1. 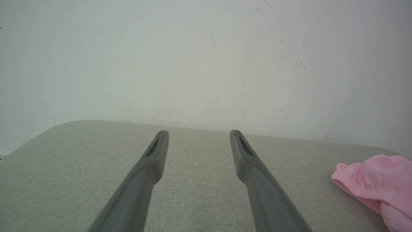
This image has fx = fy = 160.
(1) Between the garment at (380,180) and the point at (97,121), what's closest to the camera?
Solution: the garment at (380,180)
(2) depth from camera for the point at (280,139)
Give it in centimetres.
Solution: roughly 44.2 centimeters
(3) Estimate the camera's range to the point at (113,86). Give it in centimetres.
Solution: roughly 52.9 centimeters
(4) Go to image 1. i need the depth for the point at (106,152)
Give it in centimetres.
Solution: roughly 30.7 centimeters
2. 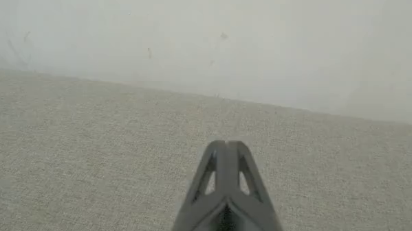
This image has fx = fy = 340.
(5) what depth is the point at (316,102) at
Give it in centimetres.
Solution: roughly 56.8 centimeters
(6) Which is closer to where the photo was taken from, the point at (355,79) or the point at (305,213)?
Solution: the point at (305,213)
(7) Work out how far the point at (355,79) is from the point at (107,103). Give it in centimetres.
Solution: roughly 37.6 centimeters
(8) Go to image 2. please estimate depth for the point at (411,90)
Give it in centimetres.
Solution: roughly 51.8 centimeters
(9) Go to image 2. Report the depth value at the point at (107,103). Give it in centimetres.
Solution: roughly 42.5 centimeters
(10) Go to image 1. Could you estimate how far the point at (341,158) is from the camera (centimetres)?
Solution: roughly 37.9 centimeters
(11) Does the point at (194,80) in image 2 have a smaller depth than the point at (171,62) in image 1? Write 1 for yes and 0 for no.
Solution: 0
